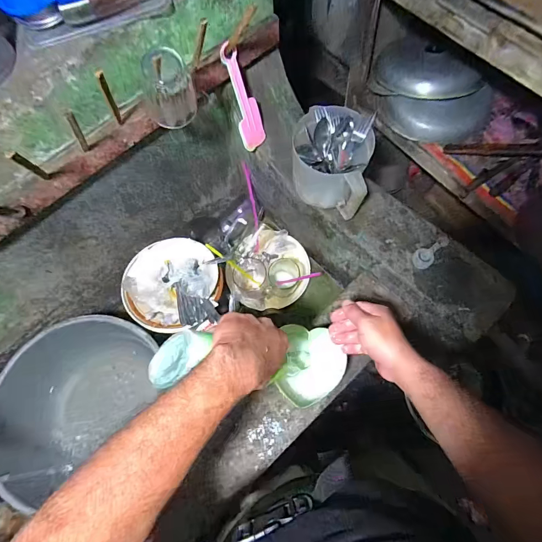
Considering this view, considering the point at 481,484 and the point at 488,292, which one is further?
the point at 488,292

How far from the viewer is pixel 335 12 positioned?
73.63 inches

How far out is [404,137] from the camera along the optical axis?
113.2cm

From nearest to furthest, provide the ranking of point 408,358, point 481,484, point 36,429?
point 481,484 < point 408,358 < point 36,429

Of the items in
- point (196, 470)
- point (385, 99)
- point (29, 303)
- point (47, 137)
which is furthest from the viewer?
point (385, 99)

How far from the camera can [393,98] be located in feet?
3.563

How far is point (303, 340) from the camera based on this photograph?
0.674 meters

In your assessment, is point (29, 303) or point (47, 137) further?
point (29, 303)

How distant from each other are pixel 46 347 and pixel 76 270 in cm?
21.9

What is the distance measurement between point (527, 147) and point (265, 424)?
1067mm

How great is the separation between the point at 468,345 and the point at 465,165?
67.8 cm

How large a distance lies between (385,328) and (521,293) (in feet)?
3.033

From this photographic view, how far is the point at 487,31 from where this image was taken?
2.406 ft

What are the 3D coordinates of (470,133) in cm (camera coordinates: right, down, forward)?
(63.7, -43.8, 112.1)

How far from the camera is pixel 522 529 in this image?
323mm

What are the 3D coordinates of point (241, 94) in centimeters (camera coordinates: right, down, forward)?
(-5.3, -31.6, 62.8)

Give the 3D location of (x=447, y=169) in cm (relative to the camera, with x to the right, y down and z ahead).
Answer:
(55.2, -31.8, 109.5)

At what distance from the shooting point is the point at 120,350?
88.6cm

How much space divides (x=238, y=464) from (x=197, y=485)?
83 millimetres

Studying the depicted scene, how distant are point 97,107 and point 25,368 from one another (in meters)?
0.617

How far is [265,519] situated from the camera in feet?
1.094

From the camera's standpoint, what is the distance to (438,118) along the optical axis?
1.098 m

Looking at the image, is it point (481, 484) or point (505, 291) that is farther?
point (505, 291)
